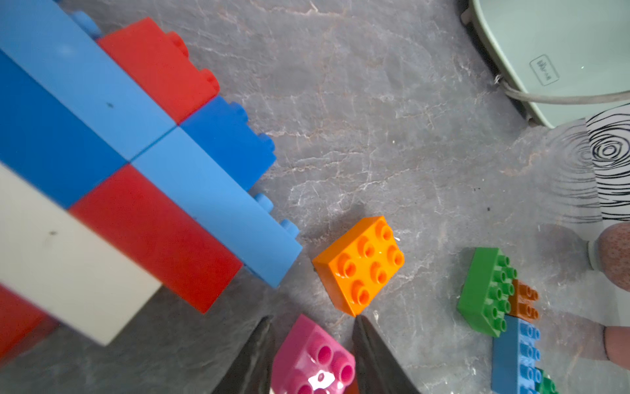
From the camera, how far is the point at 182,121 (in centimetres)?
7.4

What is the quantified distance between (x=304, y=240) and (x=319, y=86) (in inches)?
3.78

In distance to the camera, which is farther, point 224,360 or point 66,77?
point 224,360

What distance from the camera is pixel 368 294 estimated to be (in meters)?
0.12

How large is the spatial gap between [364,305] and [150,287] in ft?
0.31

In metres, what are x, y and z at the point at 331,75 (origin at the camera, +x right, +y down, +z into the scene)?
(0.013, -0.081, 0.154)

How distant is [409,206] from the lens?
17.6 centimetres

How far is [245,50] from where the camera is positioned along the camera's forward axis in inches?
4.97

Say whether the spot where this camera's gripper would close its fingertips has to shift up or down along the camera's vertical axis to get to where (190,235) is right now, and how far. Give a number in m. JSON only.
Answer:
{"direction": "up", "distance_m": 0.040}

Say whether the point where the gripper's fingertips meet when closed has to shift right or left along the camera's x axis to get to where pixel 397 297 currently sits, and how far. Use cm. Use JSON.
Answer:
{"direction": "right", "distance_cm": 6.1}

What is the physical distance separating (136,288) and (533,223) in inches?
16.20

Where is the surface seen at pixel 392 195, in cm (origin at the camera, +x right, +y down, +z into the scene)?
(6.1, -0.3, 16.8)

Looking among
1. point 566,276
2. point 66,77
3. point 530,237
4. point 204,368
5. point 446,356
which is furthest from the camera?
point 566,276

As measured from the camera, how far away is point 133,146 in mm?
66

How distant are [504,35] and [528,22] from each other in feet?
0.06

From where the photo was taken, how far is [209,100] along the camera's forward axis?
8.1cm

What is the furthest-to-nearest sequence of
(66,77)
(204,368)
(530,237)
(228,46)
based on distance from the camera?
(530,237)
(228,46)
(204,368)
(66,77)

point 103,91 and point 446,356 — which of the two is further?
point 446,356

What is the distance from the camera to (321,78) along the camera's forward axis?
0.15 m

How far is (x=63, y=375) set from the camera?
7.7cm

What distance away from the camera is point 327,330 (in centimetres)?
12.9

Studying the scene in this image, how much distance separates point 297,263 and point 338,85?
0.12 metres

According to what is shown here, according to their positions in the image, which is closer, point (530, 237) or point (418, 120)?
point (418, 120)

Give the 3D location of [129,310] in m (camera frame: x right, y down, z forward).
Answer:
(-0.051, 0.029, 0.061)

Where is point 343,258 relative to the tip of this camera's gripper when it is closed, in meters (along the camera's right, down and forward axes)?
(0.016, -0.021, 0.021)

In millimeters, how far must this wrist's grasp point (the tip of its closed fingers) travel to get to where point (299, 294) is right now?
29

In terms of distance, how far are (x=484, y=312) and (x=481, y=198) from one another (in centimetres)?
10.9
